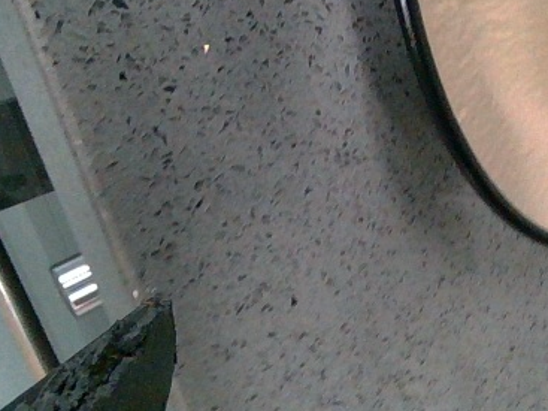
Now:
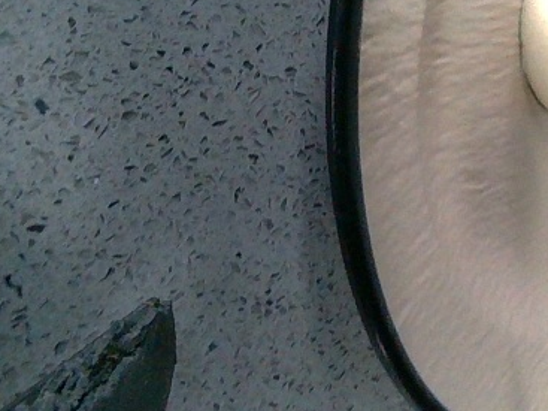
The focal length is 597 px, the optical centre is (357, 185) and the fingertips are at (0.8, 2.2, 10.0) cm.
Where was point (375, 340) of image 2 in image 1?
[440, 141]
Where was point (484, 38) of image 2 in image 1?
out of view
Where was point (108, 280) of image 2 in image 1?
[224, 132]
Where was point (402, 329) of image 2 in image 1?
[462, 124]
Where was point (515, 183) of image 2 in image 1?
[536, 33]
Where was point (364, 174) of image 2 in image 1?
out of view
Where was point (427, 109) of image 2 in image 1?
out of view
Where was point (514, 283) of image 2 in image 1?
[547, 118]
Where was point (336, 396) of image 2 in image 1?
[411, 239]
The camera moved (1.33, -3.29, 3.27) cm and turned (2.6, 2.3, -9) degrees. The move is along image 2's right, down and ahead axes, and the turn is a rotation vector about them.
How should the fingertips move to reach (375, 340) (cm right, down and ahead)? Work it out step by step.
Match in image 1: (440, 141)
Lens distortion: small
Corrected for the turn = (440, 141) rotated by (-2.6, -2.3, 9) degrees = (419, 180)
Shift in y = 180 - 340 = -160 px
Pixels from centre = 180 - 185 = -5 px
Depth = (focal length * move down - pixels from centre * move ahead) / shift = (597 * (-3.29) - (-5) * 3.27) / (-160) = (-1964.13 - (-16.35)) / (-160) = -1947.78 / (-160) = 12.2 cm
Right of the camera = (x - centre x) * depth / focal length = (375 - 357) * 12.2 / 597 = 0.4 cm
Down from the camera = (y - centre y) * depth / focal length = (340 - 185) * 12.2 / 597 = 3.2 cm
Offset = (right, down, depth) - fingertips = (0.4, 3.2, 12.2) - (0.8, 2.2, 10.0) = (-0.4, 1.0, 2.2) cm
Between the fingers? no
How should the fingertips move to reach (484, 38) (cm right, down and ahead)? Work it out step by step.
Match in image 1: out of view, so can't triangulate
Depth ~ 16.1 cm
Right of the camera = (x - centre x) * depth / focal length = (484 - 357) * 16.1 / 597 = 3.4 cm
Down from the camera = (y - centre y) * depth / focal length = (38 - 185) * 16.1 / 597 = -4.0 cm
Offset = (right, down, depth) - fingertips = (3.4, -4.0, 16.1) - (0.8, 2.2, 10.0) = (2.6, -6.2, 6.1) cm
Between the fingers? no
